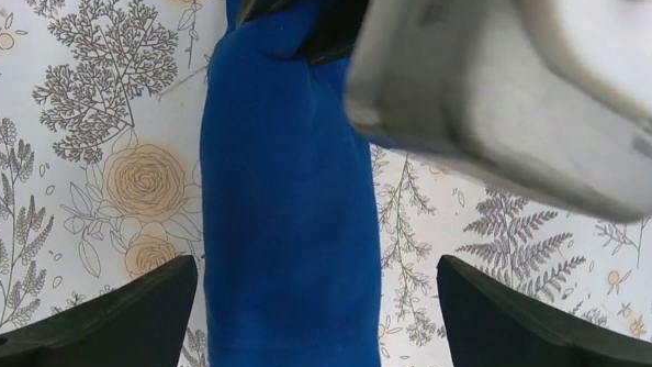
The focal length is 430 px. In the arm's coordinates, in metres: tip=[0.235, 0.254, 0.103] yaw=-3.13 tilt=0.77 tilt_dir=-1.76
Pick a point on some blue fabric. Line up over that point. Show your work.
Blue fabric: at (291, 217)
Going straight down, the gripper lands at: (302, 246)
Offset right in the picture ≈ -0.005 m
Offset up in the picture ≈ 0.013 m
Picture right, in the arm's axes = (cos(yaw), sin(yaw)) = (cos(-3.13), sin(-3.13)) = (-1.000, -0.012)
Picture up, in the arm's axes = (-sin(yaw), cos(yaw)) = (0.012, -1.000)
Move = offset right × picture right + offset up × picture up = -0.005 × (-1.000, -0.012) + 0.013 × (0.012, -1.000) = (0.005, -0.013) m
Goal = tip + move = (0.235, 0.254) + (0.005, -0.013) = (0.240, 0.241) m
Length of the move = √(0.005² + (-0.013)²) = 0.014 m
Lined up already (within 0.02 m)? 0.014 < 0.02, so yes
